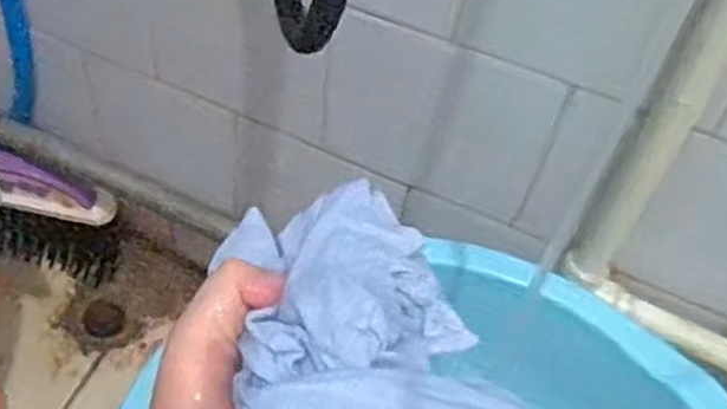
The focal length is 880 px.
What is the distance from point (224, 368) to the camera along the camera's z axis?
31.7cm

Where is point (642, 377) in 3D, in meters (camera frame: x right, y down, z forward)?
(0.154, 0.097, 0.529)

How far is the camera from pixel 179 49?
0.662 metres

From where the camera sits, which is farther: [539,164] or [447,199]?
[447,199]

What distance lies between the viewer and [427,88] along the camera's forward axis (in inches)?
22.97

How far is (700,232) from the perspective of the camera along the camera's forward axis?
577mm

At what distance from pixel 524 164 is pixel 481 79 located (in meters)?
0.075

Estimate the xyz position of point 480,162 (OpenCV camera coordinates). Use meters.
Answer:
(0.078, -0.029, 0.622)

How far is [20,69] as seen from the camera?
0.746 meters

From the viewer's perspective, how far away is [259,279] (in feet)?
1.067

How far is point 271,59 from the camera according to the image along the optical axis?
2.019 feet

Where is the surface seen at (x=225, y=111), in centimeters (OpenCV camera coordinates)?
(-11.0, -7.4, 68.8)

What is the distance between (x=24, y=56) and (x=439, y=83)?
0.381 meters

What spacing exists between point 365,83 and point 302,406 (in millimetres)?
348

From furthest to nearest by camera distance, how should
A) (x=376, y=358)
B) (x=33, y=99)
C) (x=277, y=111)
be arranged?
(x=33, y=99) > (x=277, y=111) > (x=376, y=358)

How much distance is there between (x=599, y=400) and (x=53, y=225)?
614 mm

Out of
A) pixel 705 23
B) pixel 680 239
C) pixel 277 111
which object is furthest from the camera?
pixel 277 111

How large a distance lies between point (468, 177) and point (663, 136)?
0.170 meters

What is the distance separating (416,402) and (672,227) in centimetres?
33.6

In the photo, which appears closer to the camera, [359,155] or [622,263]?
[622,263]

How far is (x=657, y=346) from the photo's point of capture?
549 mm

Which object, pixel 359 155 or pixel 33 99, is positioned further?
pixel 33 99

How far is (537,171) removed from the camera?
601 mm
